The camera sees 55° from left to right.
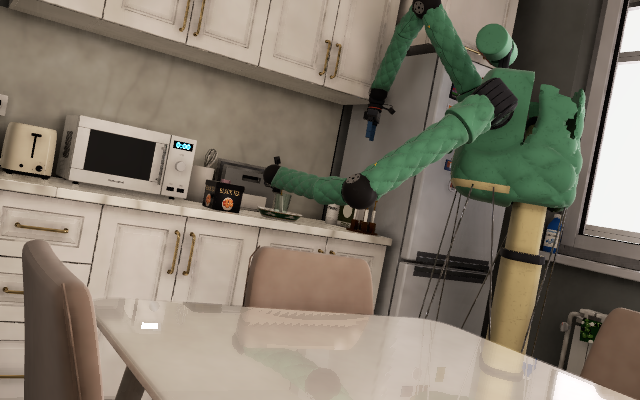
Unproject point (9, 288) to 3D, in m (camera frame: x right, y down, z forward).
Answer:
(-1.017, 0.290, 2.011)

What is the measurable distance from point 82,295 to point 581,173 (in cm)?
274.9

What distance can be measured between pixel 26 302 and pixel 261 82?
2.254m

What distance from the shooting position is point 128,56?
2682 millimetres

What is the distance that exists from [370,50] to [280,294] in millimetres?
1706

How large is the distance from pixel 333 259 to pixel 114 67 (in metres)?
1.534

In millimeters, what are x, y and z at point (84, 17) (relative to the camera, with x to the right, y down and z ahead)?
(-893, -692, 2327)

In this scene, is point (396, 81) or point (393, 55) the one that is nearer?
point (393, 55)

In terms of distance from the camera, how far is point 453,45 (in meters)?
2.451

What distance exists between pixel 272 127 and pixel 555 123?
1.451 meters

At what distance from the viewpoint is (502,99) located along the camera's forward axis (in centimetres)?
198.3

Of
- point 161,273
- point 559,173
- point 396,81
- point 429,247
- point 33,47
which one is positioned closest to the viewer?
point 559,173

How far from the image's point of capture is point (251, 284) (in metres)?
1.532

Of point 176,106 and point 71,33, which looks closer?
point 71,33

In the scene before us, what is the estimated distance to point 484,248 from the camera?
2984 millimetres

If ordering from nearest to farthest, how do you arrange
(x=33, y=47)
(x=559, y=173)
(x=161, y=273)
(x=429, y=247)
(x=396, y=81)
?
(x=559, y=173)
(x=161, y=273)
(x=33, y=47)
(x=429, y=247)
(x=396, y=81)

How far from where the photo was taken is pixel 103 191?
7.411 feet

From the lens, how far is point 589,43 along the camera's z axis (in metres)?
3.046

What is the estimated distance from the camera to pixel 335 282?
1676mm

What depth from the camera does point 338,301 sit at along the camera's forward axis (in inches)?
66.02

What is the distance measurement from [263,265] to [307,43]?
149.3 centimetres

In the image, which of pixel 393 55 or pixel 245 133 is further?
pixel 245 133

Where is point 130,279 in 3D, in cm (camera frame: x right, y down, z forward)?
(-68.4, 28.7, 221.7)
